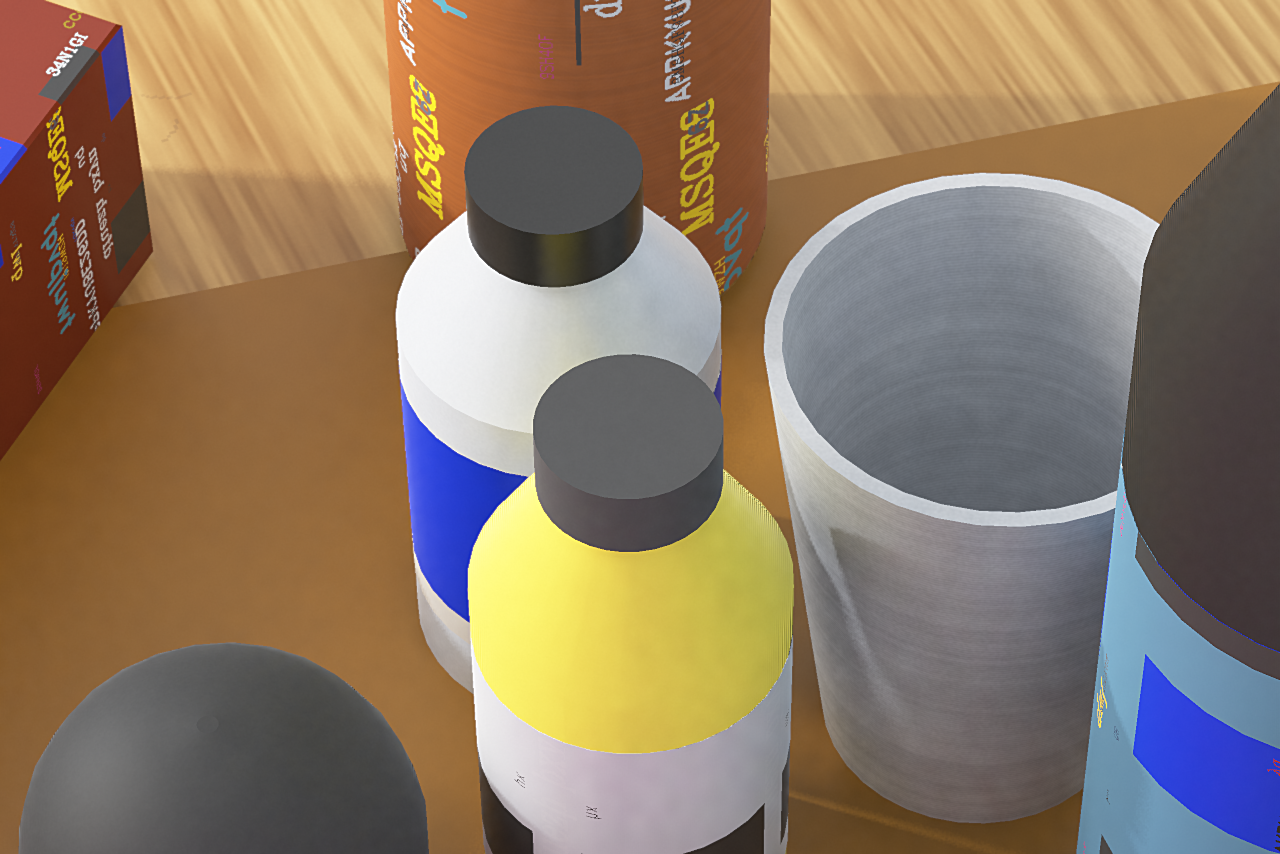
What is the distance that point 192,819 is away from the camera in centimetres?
71.5

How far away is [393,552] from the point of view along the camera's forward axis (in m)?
0.835

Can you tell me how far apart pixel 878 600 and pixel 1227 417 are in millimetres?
145

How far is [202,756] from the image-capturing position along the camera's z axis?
71.9 cm

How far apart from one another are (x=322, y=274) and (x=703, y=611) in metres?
0.205

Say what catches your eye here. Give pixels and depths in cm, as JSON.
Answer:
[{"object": "bottle", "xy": [632, 631], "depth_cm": 69.8}]

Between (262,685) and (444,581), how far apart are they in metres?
0.071

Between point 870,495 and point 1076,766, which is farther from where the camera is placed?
point 1076,766

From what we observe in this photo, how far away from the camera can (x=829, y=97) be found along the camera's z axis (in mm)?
914

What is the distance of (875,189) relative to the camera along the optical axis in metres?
0.896

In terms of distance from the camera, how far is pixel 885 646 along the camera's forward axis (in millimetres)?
753

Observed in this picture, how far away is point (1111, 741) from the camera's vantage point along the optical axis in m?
0.684

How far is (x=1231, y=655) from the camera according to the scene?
636 millimetres

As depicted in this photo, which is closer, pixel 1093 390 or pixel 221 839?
pixel 221 839

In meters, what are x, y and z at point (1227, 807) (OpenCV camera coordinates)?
(0.088, 0.057, 0.661)

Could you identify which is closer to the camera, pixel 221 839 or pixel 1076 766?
pixel 221 839

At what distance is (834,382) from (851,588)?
1.74 inches

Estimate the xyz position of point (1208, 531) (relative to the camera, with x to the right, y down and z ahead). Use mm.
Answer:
(80, 15, 622)
